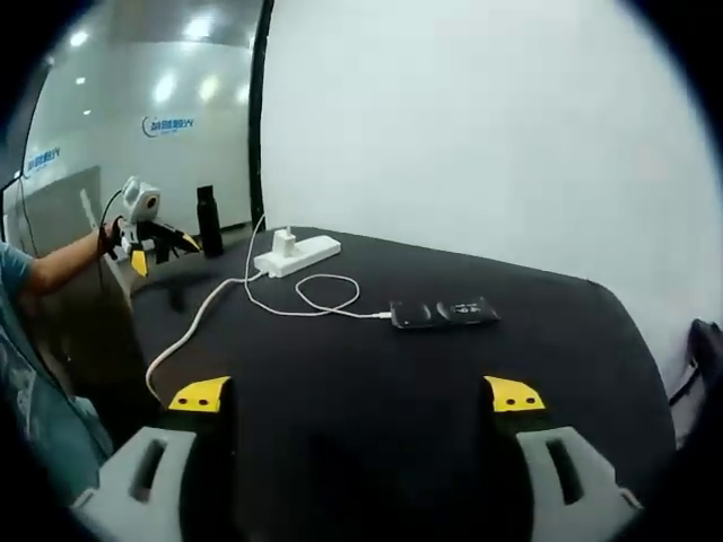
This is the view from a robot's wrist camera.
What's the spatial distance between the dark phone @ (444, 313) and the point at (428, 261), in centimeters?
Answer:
Straight line: 23.9 centimeters.
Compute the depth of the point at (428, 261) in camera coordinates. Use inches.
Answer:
21.9 inches or so.
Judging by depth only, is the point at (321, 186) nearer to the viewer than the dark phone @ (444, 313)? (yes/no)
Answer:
no
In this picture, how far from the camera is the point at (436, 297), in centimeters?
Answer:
The point at (436, 297) sits about 39.2 centimeters away.
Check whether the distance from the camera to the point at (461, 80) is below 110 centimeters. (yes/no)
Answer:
yes
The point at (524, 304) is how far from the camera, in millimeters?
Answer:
Approximately 347 millimeters.
